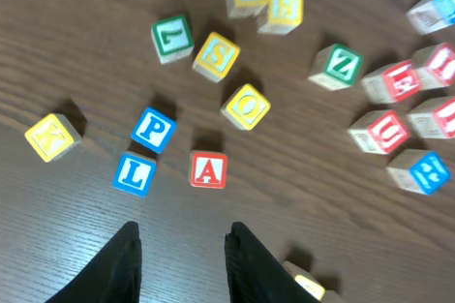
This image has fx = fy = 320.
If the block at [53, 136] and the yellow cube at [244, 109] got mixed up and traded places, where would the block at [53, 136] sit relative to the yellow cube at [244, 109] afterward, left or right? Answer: Right
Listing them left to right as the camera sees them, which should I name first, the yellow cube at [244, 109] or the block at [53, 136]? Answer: The block
